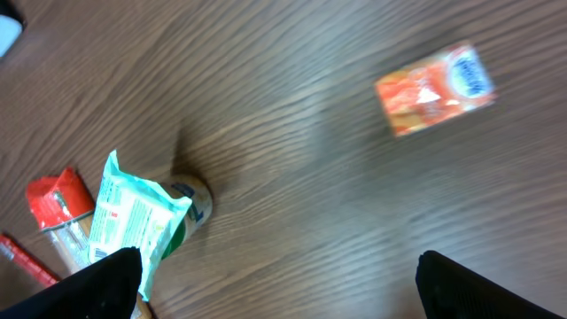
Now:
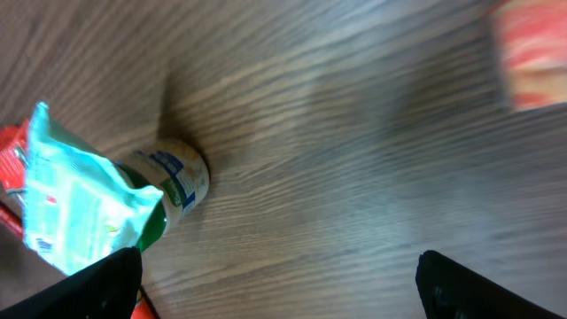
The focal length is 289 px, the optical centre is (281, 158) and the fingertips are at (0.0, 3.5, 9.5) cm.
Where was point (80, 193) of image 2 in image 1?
[139, 206]
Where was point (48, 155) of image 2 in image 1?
[118, 183]
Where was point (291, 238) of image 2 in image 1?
[275, 242]
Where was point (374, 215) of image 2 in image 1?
[332, 216]
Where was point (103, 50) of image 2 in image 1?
[131, 114]
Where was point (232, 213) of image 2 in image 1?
[230, 227]
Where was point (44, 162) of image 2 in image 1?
[115, 188]
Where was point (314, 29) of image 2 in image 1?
[279, 95]
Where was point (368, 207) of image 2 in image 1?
[327, 210]
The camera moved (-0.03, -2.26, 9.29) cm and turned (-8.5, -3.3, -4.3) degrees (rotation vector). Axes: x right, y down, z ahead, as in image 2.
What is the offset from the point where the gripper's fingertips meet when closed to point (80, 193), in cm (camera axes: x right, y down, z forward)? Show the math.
Match in image 1: (139, 206)
Lens distortion: small
Without the rotation = (139, 206) rotated by (8.5, 3.3, 4.3) degrees = (159, 152)
Disparity in x = 159 - 80 = 79 px
Pixels from centre = 159 - 281 = -122 px
Depth = (focal length · move right - pixels from centre · move ahead) / disparity = (289 · (-0.03) - (-122) · 9.29) / 79 = (-8.67 - (-1133.38)) / 79 = 1124.71 / 79 = 14.2 cm
Right of the camera = (x - centre x) · depth / focal length = (80 - 281) · 14.2 / 289 = -9.9 cm
Down from the camera = (y - centre y) · depth / focal length = (193 - 158) · 14.2 / 289 = 1.7 cm
Offset = (right, down, depth) - fingertips = (-9.9, 1.7, 14.2) - (0.0, 3.5, 9.5) = (-9.9, -1.8, 4.7) cm
Between the fingers? no
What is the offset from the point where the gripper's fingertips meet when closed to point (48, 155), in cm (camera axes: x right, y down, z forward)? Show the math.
Match in image 1: (118, 183)
Lens distortion: small
Without the rotation = (118, 183) rotated by (8.5, 3.3, 4.3) degrees = (139, 129)
Disparity in x = 139 - 48 = 91 px
Pixels from centre = 139 - 281 = -142 px
Depth = (focal length · move right - pixels from centre · move ahead) / disparity = (289 · (-0.03) - (-142) · 9.29) / 91 = (-8.67 - (-1319.18)) / 91 = 1310.51 / 91 = 14.4 cm
Right of the camera ≈ -11.8 cm
Down from the camera ≈ -0.1 cm
Offset = (right, down, depth) - fingertips = (-11.8, -0.1, 14.4) - (0.0, 3.5, 9.5) = (-11.8, -3.6, 4.9) cm
Between the fingers? no
